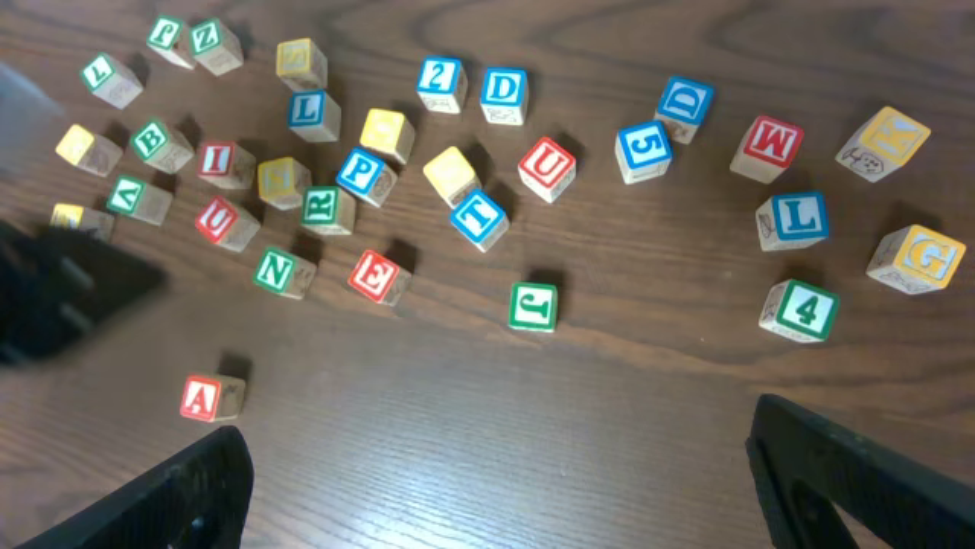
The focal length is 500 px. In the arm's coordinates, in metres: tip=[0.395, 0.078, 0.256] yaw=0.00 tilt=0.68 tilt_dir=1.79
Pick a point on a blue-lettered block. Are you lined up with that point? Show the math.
Blue-lettered block: pixel (313, 109)
Spot straight below the gripper: (547, 407)
Gap right in the image ≈ -0.178 m
Gap up in the image ≈ 0.227 m
Image right, in the arm's axes = (cos(yaw), sin(yaw)) = (cos(0.00), sin(0.00)) = (1.000, 0.000)
Image up, in the arm's axes = (-sin(yaw), cos(yaw)) = (0.000, 1.000)
Move = gap right × image right + gap up × image up = -0.178 × (1.000, 0.000) + 0.227 × (0.000, 1.000) = (-0.178, 0.227) m
Goal = tip + move = (0.395, 0.078) + (-0.178, 0.227) = (0.217, 0.305) m
Length of the move = √((-0.178)² + 0.227²) = 0.288 m
Lined up (within 0.02 m)? 0.288 ≥ 0.02, so no
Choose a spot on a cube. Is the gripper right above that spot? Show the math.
Cube: pixel (800, 307)
Spot straight below the gripper: (547, 407)
Gap right in the image ≈ 0.157 m
Gap up in the image ≈ 0.063 m
Image right, in the arm's axes = (cos(yaw), sin(yaw)) = (cos(0.00), sin(0.00)) = (1.000, 0.000)
Image up, in the arm's axes = (-sin(yaw), cos(yaw)) = (0.000, 1.000)
Move = gap right × image right + gap up × image up = 0.157 × (1.000, 0.000) + 0.063 × (0.000, 1.000) = (0.157, 0.063) m
Goal = tip + move = (0.395, 0.078) + (0.157, 0.063) = (0.552, 0.141) m
Length of the move = √(0.157² + 0.063²) = 0.169 m
Lined up (within 0.02 m)? 0.169 ≥ 0.02, so no
